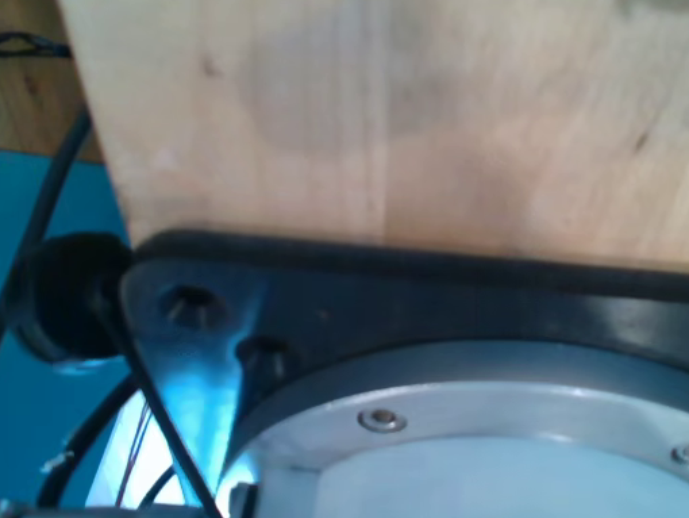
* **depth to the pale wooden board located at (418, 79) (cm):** 11
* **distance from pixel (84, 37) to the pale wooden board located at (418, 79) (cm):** 5
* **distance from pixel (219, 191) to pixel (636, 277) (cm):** 7
